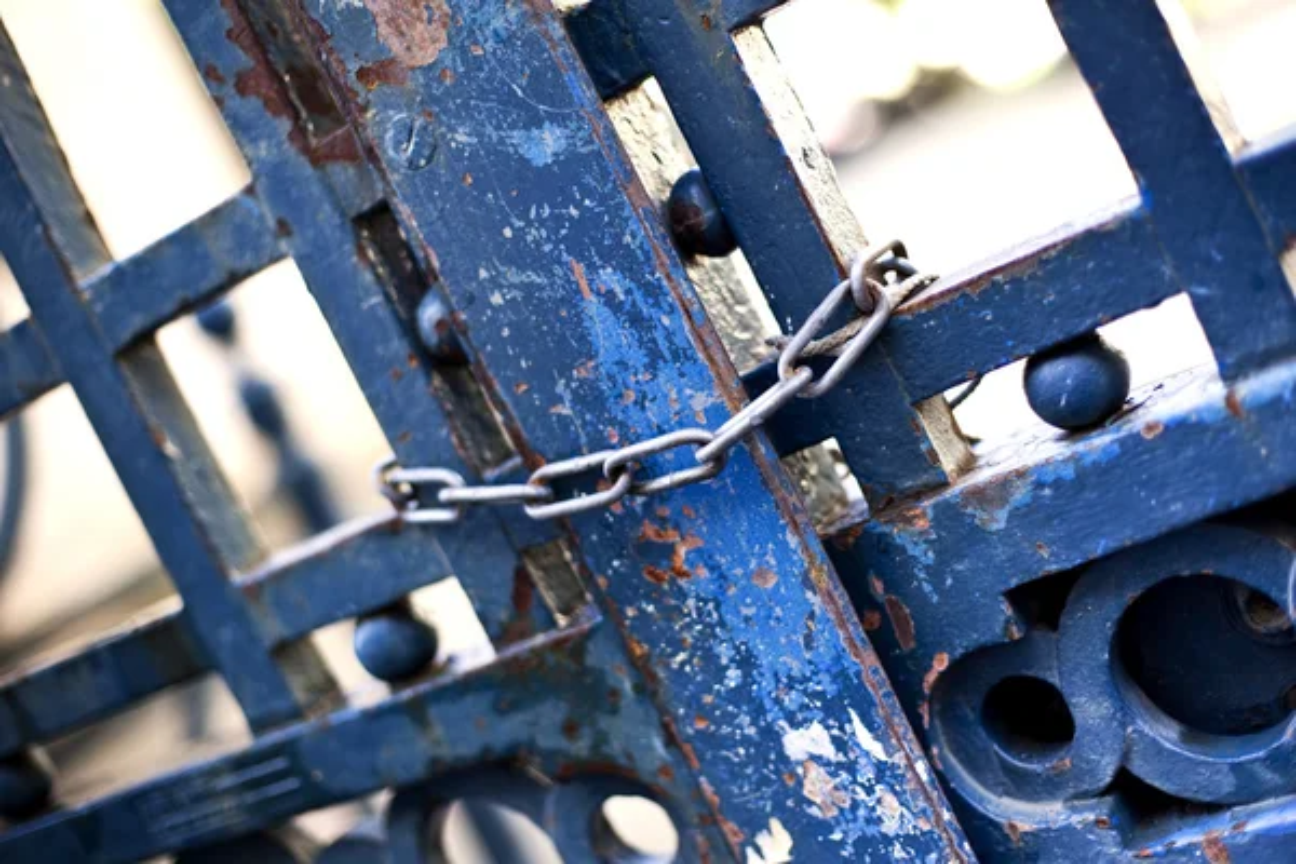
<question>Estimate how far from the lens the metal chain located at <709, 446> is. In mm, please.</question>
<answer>648 mm</answer>
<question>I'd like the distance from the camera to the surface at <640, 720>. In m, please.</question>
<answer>0.736 m</answer>
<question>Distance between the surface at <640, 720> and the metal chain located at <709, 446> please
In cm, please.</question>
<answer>13.2 cm</answer>
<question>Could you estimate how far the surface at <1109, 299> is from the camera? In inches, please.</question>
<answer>25.6 in</answer>
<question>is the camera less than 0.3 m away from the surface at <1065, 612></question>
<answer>no</answer>
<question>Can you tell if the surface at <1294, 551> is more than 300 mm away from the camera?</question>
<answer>yes</answer>
